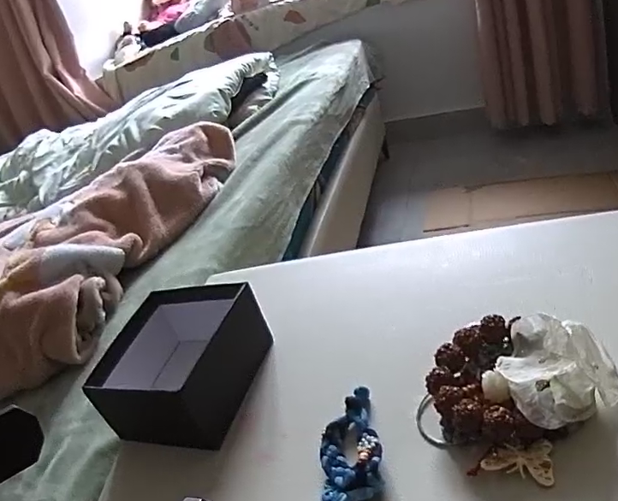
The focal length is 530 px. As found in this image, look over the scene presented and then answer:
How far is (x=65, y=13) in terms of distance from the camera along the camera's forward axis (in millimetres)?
1983

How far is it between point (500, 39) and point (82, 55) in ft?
5.625

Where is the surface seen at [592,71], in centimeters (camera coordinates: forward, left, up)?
(153.6, -90.4, 65.4)

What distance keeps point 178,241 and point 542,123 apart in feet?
4.669

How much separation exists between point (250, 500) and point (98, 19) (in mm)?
2494

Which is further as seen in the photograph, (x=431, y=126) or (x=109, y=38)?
(x=109, y=38)

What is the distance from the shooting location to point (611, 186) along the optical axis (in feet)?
4.222

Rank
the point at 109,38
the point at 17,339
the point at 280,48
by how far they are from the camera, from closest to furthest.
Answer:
1. the point at 17,339
2. the point at 280,48
3. the point at 109,38

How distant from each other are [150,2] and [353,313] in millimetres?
2732

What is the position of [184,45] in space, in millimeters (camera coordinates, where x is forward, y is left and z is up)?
(1949, 523, 814)

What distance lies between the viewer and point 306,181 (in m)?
0.958

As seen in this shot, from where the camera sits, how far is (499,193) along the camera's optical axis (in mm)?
1429

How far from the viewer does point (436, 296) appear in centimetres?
40.7

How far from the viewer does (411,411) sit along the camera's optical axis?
316 mm

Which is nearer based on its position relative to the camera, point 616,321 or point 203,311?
point 616,321

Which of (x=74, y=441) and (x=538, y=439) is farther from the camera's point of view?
(x=74, y=441)

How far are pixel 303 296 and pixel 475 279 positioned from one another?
0.152m

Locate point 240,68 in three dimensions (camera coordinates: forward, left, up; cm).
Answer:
(116.4, 17.3, 41.9)

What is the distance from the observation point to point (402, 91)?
73.82 inches

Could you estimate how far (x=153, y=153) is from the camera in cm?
84.1

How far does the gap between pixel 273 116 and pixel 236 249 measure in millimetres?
516

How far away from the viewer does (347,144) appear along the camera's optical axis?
1.327 metres

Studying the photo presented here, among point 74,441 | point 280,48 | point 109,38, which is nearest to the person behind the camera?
point 74,441
